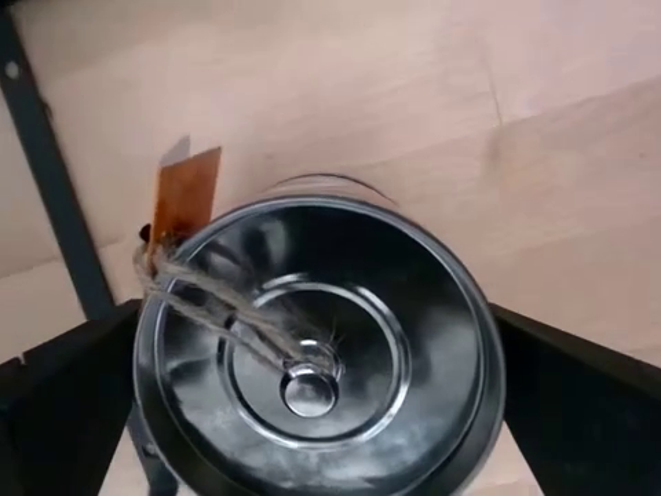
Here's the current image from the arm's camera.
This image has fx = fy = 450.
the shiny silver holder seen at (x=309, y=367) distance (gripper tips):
2.2 centimetres
